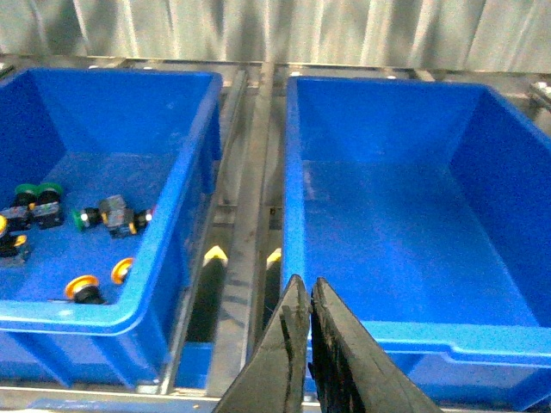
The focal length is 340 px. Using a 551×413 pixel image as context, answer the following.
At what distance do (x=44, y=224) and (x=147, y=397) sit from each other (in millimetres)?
348

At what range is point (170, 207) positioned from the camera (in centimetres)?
34.5

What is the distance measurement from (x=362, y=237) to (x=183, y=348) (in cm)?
32.2

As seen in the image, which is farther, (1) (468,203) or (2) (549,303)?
(1) (468,203)

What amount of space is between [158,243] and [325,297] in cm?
25.2

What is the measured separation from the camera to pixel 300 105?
66.0 cm

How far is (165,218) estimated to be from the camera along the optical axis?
0.33 m

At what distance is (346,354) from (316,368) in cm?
2.4

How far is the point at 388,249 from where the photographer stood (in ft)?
1.78

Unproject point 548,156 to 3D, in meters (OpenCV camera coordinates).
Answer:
(0.369, -0.076, 0.458)

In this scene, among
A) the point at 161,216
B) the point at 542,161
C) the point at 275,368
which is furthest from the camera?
the point at 542,161

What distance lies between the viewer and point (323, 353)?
0.269ft

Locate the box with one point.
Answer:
(379,120)

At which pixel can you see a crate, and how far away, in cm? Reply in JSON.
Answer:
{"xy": [173, 216], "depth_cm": 34.5}

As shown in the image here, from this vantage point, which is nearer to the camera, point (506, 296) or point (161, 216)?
point (161, 216)

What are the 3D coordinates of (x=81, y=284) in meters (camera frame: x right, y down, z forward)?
(-0.251, 0.093, 0.442)

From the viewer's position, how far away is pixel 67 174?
65.2cm

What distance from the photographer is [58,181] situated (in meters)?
0.63

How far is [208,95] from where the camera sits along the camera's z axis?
1.813ft
